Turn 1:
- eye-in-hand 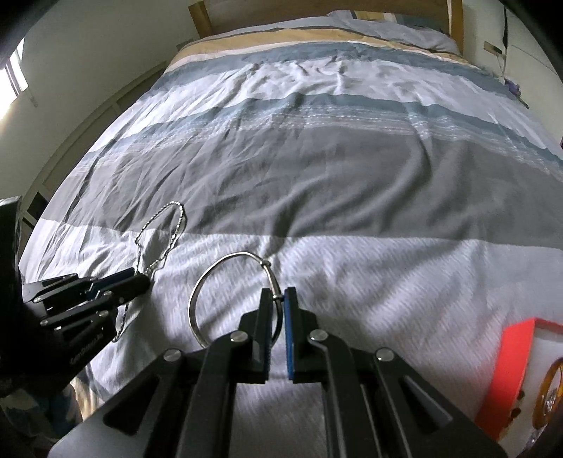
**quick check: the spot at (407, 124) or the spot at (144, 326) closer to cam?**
The spot at (144, 326) is nearer the lens.

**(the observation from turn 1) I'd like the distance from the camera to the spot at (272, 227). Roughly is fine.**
Maybe 173 mm.

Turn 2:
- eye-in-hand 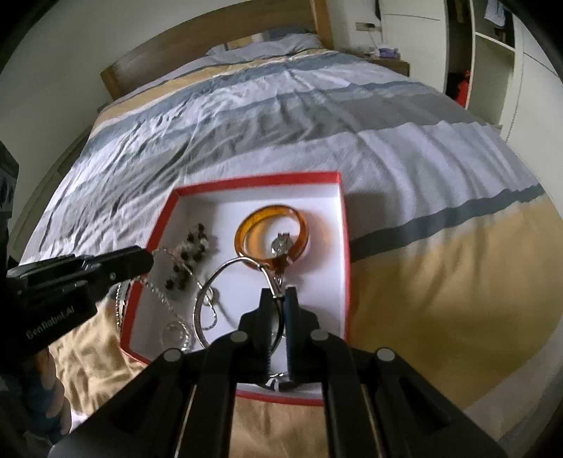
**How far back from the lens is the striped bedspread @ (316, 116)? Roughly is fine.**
Roughly 348 mm from the viewpoint.

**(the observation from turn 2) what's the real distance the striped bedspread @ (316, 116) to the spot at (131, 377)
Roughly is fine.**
Just about 480 mm.

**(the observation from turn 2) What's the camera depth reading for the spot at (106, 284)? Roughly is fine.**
98 mm.

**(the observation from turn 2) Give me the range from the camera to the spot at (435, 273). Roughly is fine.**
That's 159 mm.

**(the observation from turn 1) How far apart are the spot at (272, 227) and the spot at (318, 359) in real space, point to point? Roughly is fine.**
Around 120 mm.

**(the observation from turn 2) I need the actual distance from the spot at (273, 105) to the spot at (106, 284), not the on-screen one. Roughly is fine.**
It's about 472 mm.

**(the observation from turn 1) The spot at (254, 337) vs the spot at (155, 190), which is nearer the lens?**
Pretty sure it's the spot at (254, 337).

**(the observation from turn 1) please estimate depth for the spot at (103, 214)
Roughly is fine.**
I'd estimate 243 mm.

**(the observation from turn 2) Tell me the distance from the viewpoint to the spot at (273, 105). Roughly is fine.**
Approximately 424 mm.

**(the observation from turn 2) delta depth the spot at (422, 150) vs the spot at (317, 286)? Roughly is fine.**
Looks like 55 mm.

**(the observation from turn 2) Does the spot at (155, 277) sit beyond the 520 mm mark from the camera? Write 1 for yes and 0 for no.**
0

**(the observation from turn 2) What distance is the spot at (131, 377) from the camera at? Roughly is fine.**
Roughly 161 mm.

